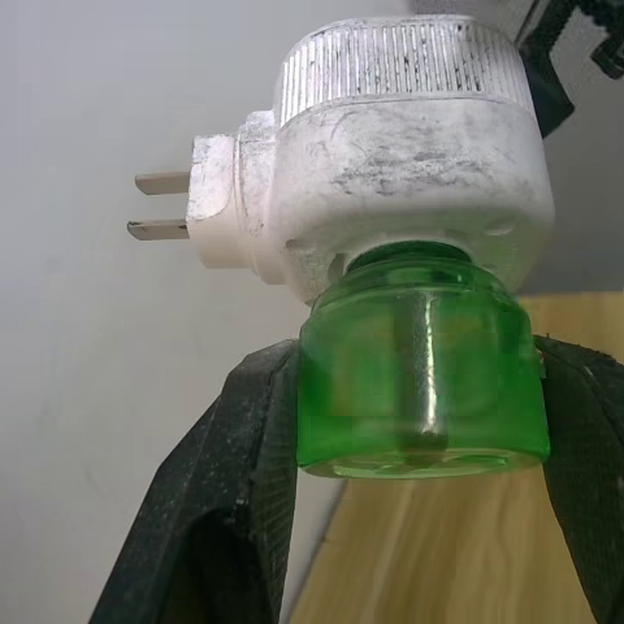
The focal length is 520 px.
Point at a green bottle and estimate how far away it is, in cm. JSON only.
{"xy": [419, 377], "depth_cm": 7.7}
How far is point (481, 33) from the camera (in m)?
0.094
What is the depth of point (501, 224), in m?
0.089
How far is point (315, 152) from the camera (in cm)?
8.5
